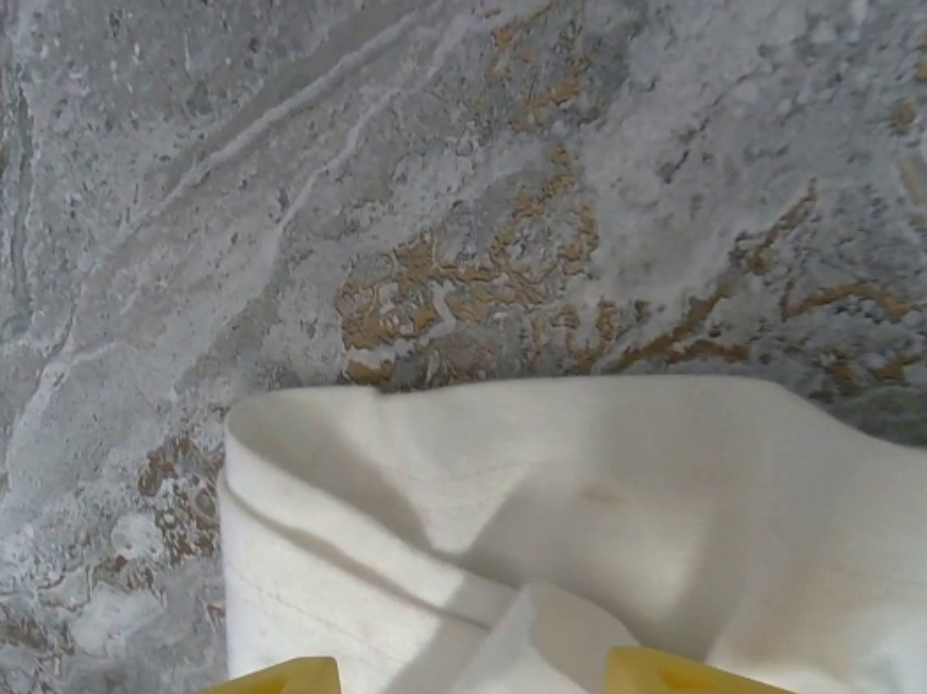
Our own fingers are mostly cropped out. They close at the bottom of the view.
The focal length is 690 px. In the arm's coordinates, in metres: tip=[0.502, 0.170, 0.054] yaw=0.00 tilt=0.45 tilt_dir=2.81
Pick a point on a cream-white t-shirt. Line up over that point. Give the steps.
Cream-white t-shirt: pixel (640, 530)
Spot straight below the gripper: (517, 620)
Error right in the picture ~ 0.016 m
Error up in the picture ~ 0.013 m
Picture right, in the arm's axes = (cos(yaw), sin(yaw)) = (cos(0.00), sin(0.00)) = (1.000, 0.000)
Picture up, in the arm's axes = (-sin(yaw), cos(yaw)) = (0.000, 1.000)
Move = error right * picture right + error up * picture up = 0.016 * (1.000, 0.000) + 0.013 * (0.000, 1.000) = (0.016, 0.013) m
New position = tip + move = (0.502, 0.170) + (0.016, 0.013) = (0.518, 0.183) m
Distance to move = sqrt(0.016**2 + 0.013**2) = 0.021 m
Lined up to begin with (within 0.02 m)? 0.021 >= 0.02, so no
